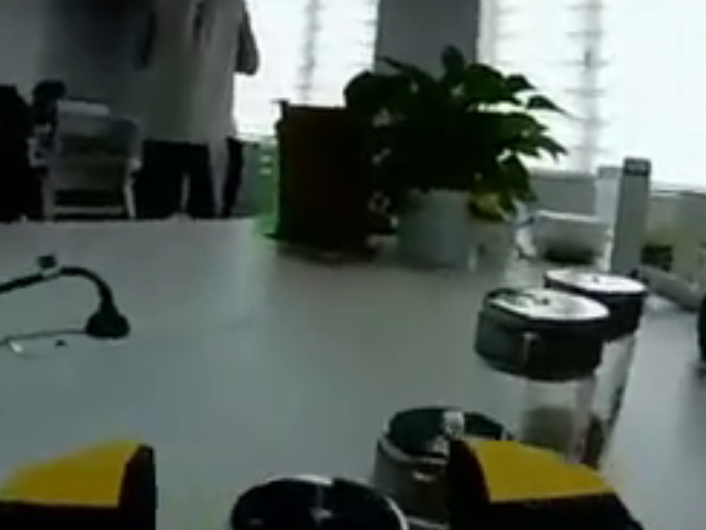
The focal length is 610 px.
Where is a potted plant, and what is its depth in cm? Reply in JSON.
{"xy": [450, 136], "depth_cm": 98.7}
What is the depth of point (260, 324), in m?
0.591
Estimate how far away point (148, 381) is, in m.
0.412
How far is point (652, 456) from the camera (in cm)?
32.7
